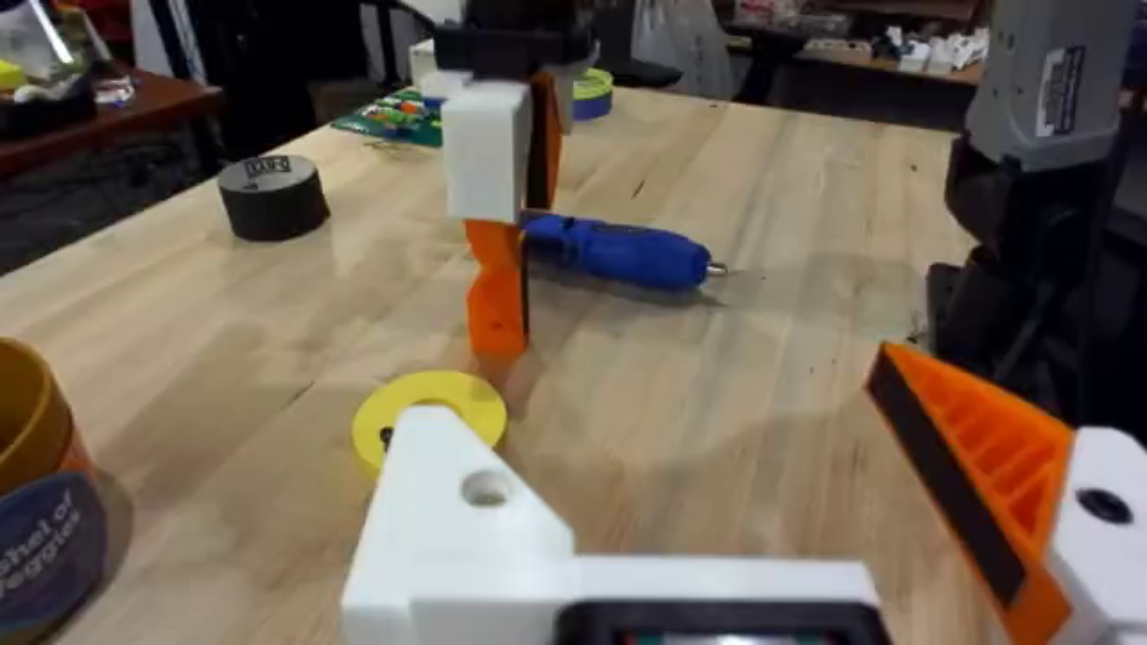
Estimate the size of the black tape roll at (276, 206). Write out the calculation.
Real size ≈ 8.1 cm
Edge pixels: (228, 211), (319, 184)
Size in pixels = √((319 - 228)² + (211 - 184)²) = 95 px
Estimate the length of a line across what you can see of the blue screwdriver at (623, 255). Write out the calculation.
Real size ≈ 4.3 cm
Edge pixels: (619, 280), (628, 227)
Size in pixels = √((628 - 619)² + (280 - 227)²) = 54 px
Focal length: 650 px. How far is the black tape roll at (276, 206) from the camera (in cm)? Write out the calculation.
Distance from the camera = focal length × real size / size in pixels = 650 × 8.1 / 95 = 55.4 cm
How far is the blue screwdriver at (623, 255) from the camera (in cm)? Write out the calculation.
Distance from the camera = focal length × real size / size in pixels = 650 × 4.3 / 54 = 51.8 cm
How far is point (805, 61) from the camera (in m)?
1.75
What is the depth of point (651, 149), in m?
0.79
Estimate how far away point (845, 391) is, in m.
0.43
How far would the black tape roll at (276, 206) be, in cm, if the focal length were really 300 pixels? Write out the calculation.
Distance from the camera = focal length × real size / size in pixels = 300 × 8.1 / 95 = 25.6 cm
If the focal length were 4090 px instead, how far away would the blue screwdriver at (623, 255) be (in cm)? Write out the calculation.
Distance from the camera = focal length × real size / size in pixels = 4090 × 4.3 / 54 = 325.7 cm
